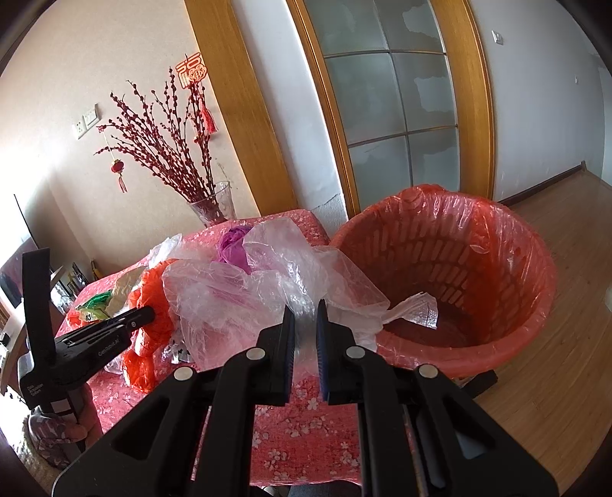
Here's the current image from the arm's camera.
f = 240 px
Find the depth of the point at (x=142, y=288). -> The point at (x=142, y=288) sits about 8.5 in away.
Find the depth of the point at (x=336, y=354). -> The point at (x=336, y=354) sits about 3.0 in away.
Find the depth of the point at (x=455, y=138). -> The point at (x=455, y=138) sits about 48.1 in away.
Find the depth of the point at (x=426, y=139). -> The point at (x=426, y=139) sits about 47.8 in away.
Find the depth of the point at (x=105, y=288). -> The point at (x=105, y=288) sits about 16.0 in away.
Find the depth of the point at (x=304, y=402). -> The point at (x=304, y=402) sits about 6.1 in away.
